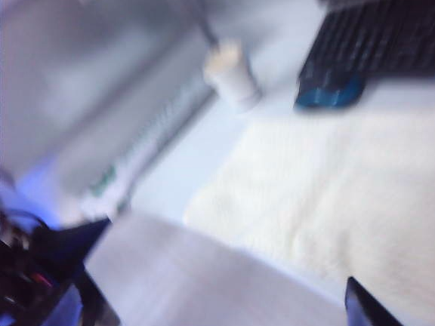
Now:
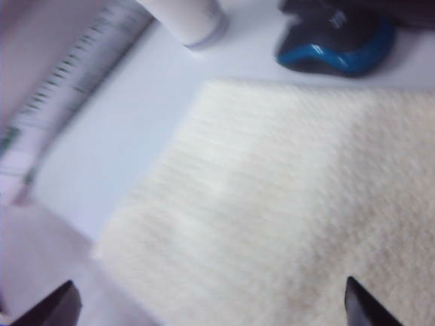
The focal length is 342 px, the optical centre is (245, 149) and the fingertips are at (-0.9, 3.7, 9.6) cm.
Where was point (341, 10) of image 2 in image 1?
[332, 70]
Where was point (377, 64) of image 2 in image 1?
[353, 100]
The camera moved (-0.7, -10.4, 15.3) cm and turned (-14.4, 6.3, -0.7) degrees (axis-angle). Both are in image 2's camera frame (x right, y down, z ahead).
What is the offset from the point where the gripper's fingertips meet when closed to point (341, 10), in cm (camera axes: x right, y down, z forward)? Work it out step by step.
Same point in image 1: (332, 70)
Lens distortion: small
Corrected for the turn = (332, 70) rotated by (14.4, -6.3, 0.7) degrees = (301, -24)
Disparity in x = 301 − 341 = -40 px
Pixels from centre = 301 − 245 = 56 px
Depth = (focal length × move right − pixels from centre × move ahead) ÷ disparity = (342 × (-0.7) − 56 × 15.3) ÷ (-40) = (-239.4 − 856.8) ÷ (-40) = -1096.2 ÷ (-40) = 27.4 cm
Right of the camera = (x − centre x) × depth ÷ focal length = (341 − 245) × 27.4 ÷ 342 = 7.7 cm
Down from the camera = (y − centre y) × depth ÷ focal length = (10 − 149) × 27.4 ÷ 342 = -11.1 cm
From the fingertips = (right, down, depth) − fingertips = (7.7, -11.1, 27.4) − (-0.9, 3.7, 9.6) = (8.6, -14.8, 17.8) cm
Between the fingers? no
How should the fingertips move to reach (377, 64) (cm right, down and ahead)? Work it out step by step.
Same point in image 1: (353, 100)
Lens distortion: small
Corrected for the turn = (353, 100) rotated by (14.4, -6.3, 0.7) degrees = (320, 11)
Disparity in x = 320 − 377 = -57 px
Pixels from centre = 320 − 245 = 75 px
Depth = (focal length × move right − pixels from centre × move ahead) ÷ disparity = (342 × (-0.7) − 75 × 15.3) ÷ (-57) = (-239.4 − 1147.5) ÷ (-57) = -1386.9 ÷ (-57) = 24.3 cm
Right of the camera = (x − centre x) × depth ÷ focal length = (377 − 245) × 24.3 ÷ 342 = 9.4 cm
Down from the camera = (y − centre y) × depth ÷ focal length = (64 − 149) × 24.3 ÷ 342 = -6.0 cm
From the fingertips = (right, down, depth) − fingertips = (9.4, -6.0, 24.3) − (-0.9, 3.7, 9.6) = (10.3, -9.7, 14.7) cm
Between the fingers? no
